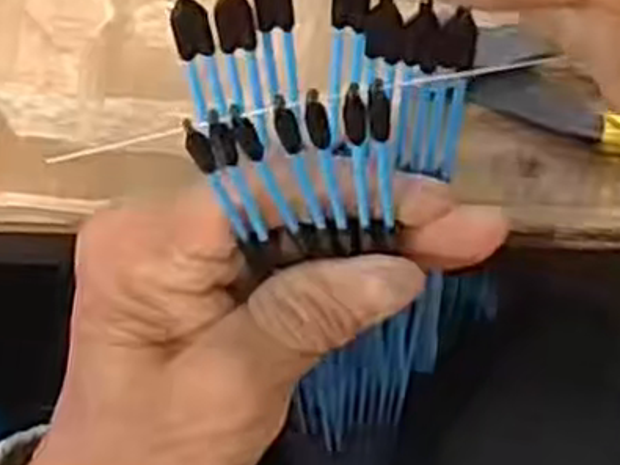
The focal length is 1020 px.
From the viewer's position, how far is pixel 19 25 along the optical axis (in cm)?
33.9

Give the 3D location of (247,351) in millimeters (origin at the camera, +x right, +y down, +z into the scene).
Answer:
(-15, 27, 242)

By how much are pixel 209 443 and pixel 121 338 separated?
3.2 cm

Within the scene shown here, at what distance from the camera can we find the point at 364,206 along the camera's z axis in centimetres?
23.4

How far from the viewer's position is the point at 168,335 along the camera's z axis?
0.242 metres

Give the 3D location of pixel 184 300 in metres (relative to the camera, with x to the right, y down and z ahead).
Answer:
(-0.029, 0.016, 0.241)

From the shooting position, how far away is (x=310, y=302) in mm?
249

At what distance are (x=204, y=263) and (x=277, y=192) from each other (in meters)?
0.024

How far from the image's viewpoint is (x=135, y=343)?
24.1cm

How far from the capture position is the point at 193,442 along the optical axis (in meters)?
0.243

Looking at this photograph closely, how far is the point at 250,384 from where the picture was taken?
242 mm

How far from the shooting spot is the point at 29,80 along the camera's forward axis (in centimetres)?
33.2

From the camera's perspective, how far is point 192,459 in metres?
0.244

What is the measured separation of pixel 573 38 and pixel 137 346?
0.400ft

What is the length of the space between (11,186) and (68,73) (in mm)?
42

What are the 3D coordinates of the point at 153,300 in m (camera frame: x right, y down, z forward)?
(-0.036, 0.015, 0.239)
